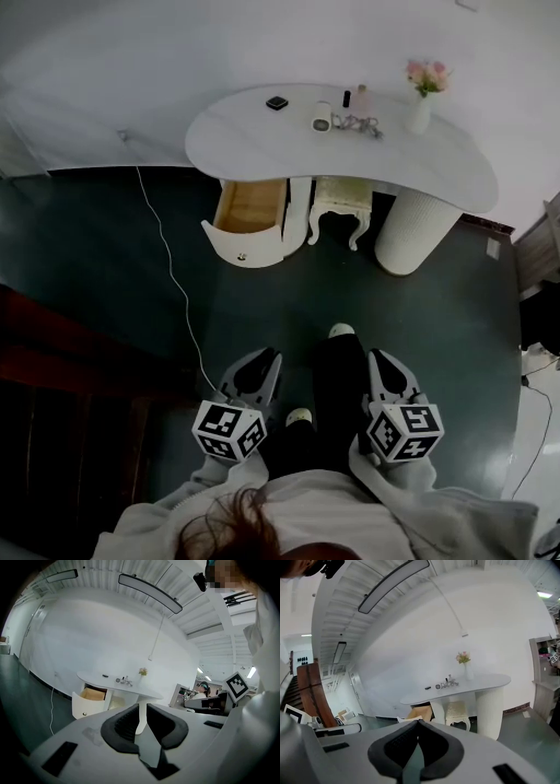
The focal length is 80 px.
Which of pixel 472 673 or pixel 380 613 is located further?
pixel 380 613

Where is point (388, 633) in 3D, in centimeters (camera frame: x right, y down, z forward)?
(-61.4, -77.6, 147.4)

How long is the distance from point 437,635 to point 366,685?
2311mm

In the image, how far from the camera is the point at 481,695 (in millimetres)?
577

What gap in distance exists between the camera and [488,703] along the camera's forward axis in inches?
21.10

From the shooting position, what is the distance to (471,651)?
3.076 ft

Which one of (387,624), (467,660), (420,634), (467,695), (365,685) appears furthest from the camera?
(365,685)

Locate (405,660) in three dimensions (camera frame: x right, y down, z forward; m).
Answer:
(-0.261, -0.214, 1.383)

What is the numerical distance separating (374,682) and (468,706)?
7.020ft

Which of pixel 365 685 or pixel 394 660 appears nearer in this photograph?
pixel 394 660

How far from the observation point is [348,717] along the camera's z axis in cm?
306.0

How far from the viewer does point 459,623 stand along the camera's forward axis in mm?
955

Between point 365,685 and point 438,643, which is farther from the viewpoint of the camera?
point 365,685

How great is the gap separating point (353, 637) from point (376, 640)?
92.1 cm

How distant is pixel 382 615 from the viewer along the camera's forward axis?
4.928ft

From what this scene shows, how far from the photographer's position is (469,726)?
0.676 meters

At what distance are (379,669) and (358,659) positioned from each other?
111.4 centimetres

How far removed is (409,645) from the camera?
1.313 meters

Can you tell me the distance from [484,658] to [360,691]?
3477 millimetres

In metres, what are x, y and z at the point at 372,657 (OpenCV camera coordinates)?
(-1.152, -0.382, 1.773)

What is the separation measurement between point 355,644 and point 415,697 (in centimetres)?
272.2

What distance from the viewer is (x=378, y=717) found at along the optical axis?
6.961 feet

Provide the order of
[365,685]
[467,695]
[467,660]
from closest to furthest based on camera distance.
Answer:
[467,660], [467,695], [365,685]
